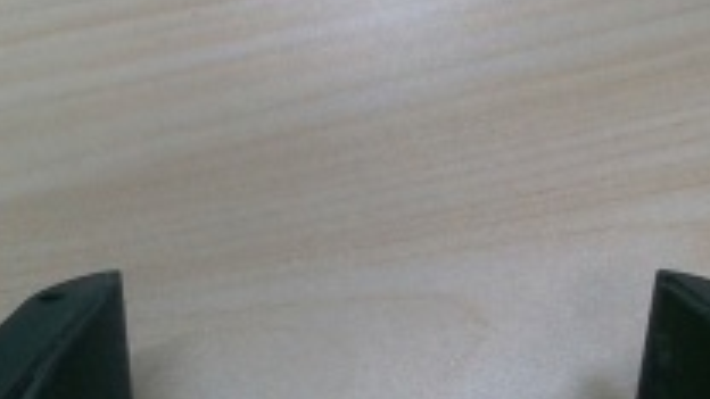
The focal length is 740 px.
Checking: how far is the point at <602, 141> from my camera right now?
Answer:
Approx. 13.4 centimetres
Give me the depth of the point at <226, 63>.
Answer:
Approx. 14.1 centimetres
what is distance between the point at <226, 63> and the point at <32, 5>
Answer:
Approx. 4.3 centimetres
